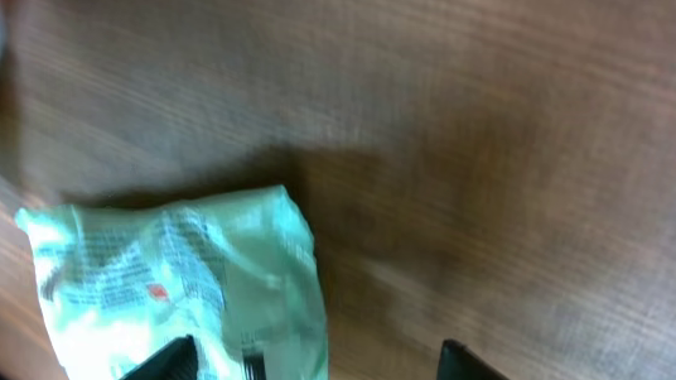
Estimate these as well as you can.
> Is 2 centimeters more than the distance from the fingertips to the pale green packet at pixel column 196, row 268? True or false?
false
